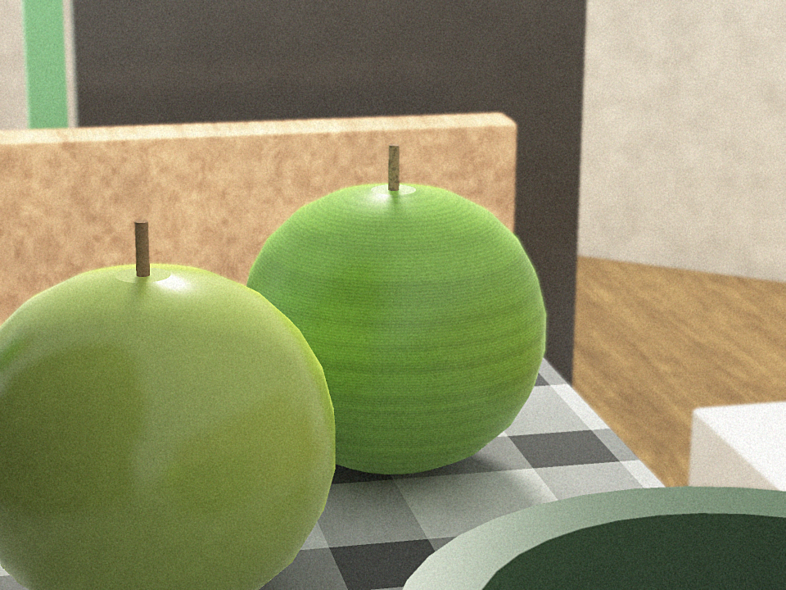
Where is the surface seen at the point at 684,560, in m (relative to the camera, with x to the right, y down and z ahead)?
(0.044, 0.040, 0.273)

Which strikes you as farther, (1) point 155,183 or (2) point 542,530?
(1) point 155,183

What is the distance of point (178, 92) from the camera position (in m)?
1.754

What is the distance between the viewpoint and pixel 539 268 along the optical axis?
6.200ft

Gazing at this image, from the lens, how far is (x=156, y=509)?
0.306m

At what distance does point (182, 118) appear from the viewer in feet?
5.782

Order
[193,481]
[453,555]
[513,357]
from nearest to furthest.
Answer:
[453,555], [193,481], [513,357]

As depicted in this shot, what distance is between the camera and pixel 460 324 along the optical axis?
0.379m

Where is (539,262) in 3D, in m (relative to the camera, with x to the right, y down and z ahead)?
(0.154, -0.034, 1.888)

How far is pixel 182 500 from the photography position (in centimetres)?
30.7

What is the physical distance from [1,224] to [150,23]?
26.4 centimetres

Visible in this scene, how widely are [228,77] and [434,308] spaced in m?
1.411

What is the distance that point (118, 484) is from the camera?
30.5 cm

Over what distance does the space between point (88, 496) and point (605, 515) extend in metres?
0.091

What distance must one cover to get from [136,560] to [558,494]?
0.398 ft

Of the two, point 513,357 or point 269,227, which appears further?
point 269,227

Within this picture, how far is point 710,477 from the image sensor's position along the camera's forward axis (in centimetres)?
204.4

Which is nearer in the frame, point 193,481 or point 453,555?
point 453,555

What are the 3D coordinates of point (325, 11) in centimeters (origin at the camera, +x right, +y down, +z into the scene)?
(-6.6, -27.7, 176.4)

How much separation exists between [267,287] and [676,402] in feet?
9.169

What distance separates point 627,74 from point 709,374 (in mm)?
882

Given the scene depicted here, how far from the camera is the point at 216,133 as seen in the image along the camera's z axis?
1621 mm

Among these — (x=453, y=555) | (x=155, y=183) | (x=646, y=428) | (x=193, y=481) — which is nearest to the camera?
(x=453, y=555)
